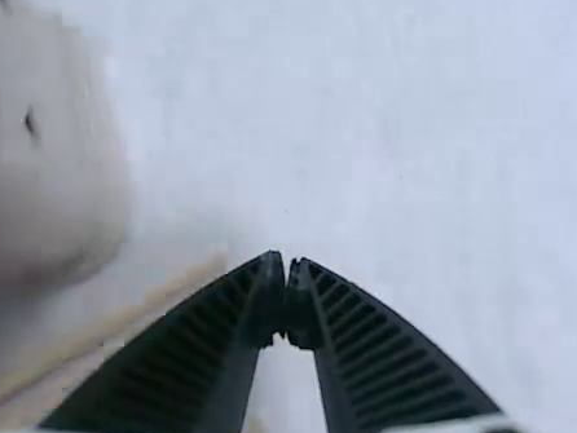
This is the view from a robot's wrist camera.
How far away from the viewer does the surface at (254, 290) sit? ~0.118 m
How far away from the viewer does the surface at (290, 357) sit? ~0.180 m
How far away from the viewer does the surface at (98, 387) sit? ~0.093 m
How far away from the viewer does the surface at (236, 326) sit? ~0.109 m
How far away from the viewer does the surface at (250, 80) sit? ~0.182 m
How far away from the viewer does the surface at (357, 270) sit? ~0.176 m
